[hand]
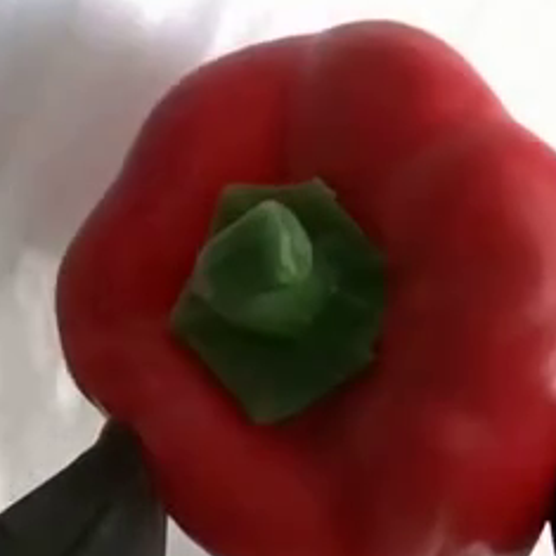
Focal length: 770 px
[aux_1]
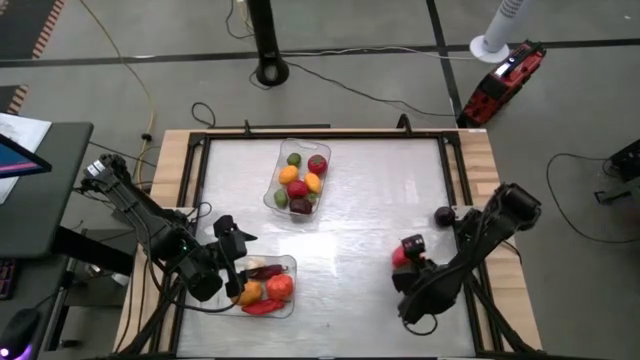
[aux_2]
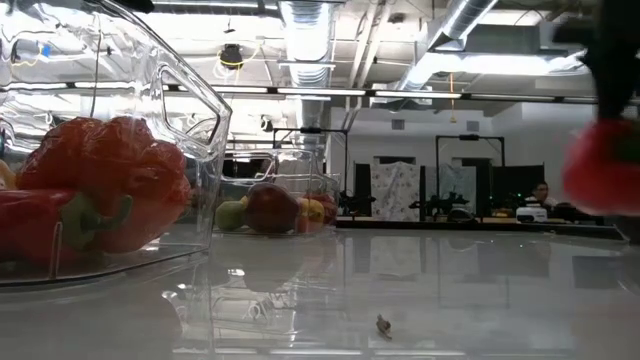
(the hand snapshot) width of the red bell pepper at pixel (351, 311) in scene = 7.1 cm
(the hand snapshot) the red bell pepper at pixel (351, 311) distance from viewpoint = 8.9 cm
